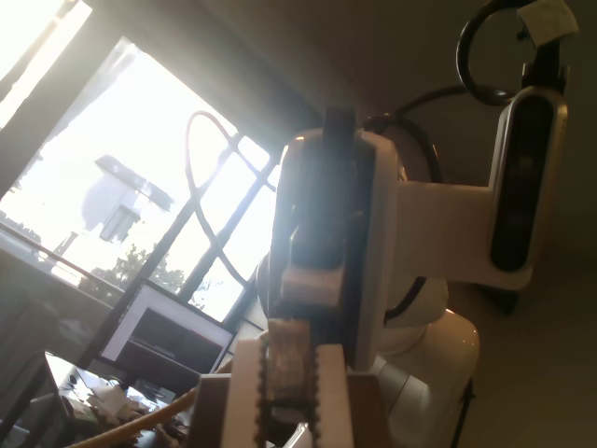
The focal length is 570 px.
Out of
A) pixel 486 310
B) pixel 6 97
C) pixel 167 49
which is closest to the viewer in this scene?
pixel 6 97

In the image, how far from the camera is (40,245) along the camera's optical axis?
2.688 metres

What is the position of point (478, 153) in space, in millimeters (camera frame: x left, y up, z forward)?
(-842, 351, 2683)

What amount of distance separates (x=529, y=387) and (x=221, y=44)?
2403mm

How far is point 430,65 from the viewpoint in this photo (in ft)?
7.347

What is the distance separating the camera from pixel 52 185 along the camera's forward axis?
8.787 feet

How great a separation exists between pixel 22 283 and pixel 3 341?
27.1 centimetres

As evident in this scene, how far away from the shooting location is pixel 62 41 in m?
2.523

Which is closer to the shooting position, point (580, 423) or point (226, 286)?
point (580, 423)

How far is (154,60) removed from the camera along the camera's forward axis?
2764mm

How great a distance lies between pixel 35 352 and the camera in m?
2.680

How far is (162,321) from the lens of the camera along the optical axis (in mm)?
2119

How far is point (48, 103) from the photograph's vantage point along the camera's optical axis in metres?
2.483

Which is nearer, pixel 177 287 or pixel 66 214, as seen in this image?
pixel 66 214

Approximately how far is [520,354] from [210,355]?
6.261 feet

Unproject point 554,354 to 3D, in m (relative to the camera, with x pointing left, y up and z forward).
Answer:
(-1.374, -0.678, 3.095)

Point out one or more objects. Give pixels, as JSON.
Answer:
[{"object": "bright window", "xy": [122, 187]}]

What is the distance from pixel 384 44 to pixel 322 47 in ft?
1.073
